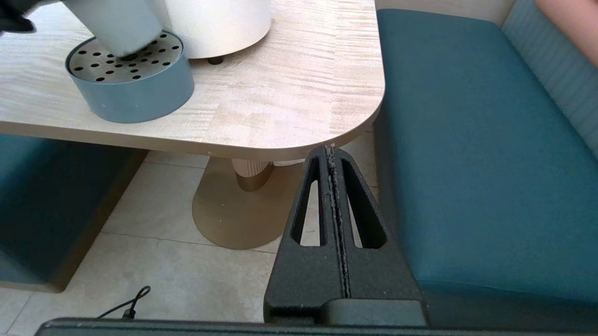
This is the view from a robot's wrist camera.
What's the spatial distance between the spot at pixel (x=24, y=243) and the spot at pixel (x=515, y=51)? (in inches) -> 59.9 in
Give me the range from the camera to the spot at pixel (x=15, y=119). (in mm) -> 319 mm
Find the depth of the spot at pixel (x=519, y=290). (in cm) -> 50.0 cm
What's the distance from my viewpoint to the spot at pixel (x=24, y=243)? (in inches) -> 28.5 in
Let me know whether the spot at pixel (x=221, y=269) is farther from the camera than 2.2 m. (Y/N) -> N
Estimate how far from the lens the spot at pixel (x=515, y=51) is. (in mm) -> 985 mm
